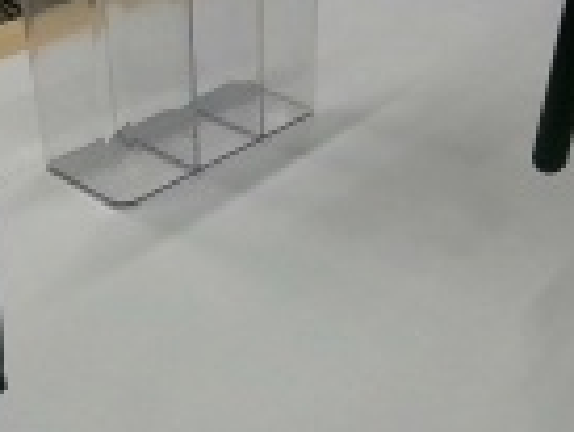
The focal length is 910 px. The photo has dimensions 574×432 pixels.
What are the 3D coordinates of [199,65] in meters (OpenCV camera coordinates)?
(-0.037, -0.063, 0.376)

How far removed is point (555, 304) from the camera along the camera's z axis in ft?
1.089

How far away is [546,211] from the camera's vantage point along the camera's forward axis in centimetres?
38.4

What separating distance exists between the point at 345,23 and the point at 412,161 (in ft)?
0.582

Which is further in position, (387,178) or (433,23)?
(433,23)

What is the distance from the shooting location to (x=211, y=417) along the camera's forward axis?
0.281 metres

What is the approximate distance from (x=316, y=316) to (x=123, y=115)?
112 millimetres

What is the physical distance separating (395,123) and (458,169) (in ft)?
0.163

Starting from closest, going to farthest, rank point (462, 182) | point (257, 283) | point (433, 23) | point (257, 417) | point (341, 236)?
1. point (257, 417)
2. point (257, 283)
3. point (341, 236)
4. point (462, 182)
5. point (433, 23)

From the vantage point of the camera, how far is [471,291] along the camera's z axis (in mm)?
337

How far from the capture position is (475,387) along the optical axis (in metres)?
0.294

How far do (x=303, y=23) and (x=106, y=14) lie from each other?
0.364ft

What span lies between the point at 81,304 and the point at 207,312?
0.150 feet

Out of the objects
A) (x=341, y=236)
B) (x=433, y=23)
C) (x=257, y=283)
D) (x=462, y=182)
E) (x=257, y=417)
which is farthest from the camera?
(x=433, y=23)

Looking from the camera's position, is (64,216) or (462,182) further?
(462,182)

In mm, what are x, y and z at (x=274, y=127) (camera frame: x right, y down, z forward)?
(-6, -42, 433)

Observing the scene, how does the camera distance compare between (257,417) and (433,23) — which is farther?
(433,23)

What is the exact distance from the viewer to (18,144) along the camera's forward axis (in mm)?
428

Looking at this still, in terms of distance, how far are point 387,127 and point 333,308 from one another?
0.145 m

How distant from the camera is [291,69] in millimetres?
424

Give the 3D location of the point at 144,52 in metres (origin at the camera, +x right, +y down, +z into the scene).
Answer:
(-0.056, -0.064, 0.353)

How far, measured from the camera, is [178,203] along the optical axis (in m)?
0.384

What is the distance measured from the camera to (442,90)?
483mm
